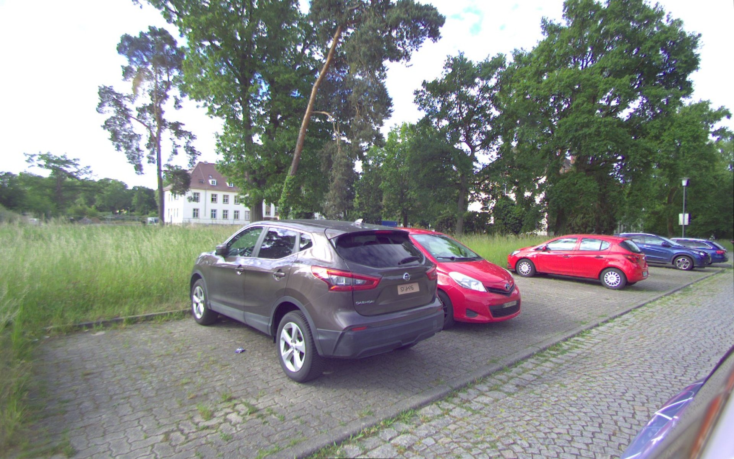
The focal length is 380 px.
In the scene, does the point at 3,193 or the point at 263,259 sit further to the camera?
the point at 3,193

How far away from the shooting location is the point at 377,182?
2269 inches

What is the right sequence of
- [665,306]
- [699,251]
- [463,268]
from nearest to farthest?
[463,268] → [665,306] → [699,251]

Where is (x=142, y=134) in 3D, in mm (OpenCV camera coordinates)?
(-23895, -9495, 41308)

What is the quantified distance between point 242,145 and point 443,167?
1875 centimetres

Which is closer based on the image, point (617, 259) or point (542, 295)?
point (542, 295)

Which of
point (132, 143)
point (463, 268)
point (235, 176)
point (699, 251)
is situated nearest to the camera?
point (463, 268)

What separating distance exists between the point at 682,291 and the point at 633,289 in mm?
1408

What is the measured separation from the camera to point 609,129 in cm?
3365

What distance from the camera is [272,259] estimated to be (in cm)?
439

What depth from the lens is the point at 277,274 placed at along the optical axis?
405 cm

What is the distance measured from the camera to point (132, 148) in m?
41.2

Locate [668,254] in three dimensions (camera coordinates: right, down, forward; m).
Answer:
(14.44, 1.33, 17.87)

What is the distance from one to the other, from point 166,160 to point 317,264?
4457cm

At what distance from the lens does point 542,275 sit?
12779 mm

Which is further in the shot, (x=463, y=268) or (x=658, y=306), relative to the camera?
(x=658, y=306)

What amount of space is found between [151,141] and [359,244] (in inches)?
1819

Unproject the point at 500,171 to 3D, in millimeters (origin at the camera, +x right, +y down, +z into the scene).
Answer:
(12379, -4551, 33855)

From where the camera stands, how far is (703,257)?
17.0 meters

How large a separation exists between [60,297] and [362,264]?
5094 millimetres

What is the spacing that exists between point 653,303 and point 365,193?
51358 millimetres

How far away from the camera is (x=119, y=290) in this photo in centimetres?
643

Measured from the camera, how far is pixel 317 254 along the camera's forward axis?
386 centimetres
